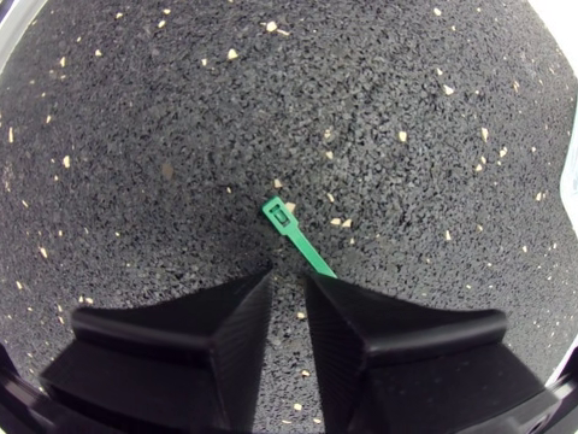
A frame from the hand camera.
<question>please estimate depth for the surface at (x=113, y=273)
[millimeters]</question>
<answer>110 mm</answer>
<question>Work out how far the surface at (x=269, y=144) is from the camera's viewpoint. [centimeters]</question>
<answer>10.8 cm</answer>
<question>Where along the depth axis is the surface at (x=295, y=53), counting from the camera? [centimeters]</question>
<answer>10.3 cm</answer>
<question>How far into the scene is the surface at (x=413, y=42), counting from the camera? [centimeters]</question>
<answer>10.5 cm</answer>
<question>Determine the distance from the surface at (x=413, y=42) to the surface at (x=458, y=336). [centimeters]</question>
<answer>13.0 cm</answer>
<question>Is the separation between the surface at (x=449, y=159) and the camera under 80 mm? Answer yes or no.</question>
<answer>no</answer>
